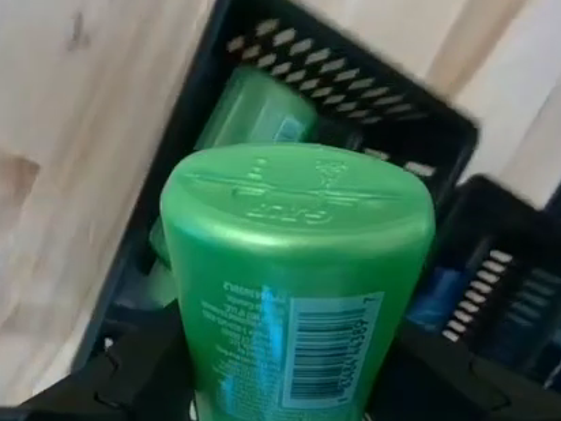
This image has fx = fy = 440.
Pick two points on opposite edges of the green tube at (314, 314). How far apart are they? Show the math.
True size ≈ 3.8 cm
Edge pixels: (180, 314), (402, 314)
Size in the image = 402 - 180 = 222 px
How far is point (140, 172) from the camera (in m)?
0.182
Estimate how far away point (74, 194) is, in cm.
17.5
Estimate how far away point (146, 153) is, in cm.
18.0
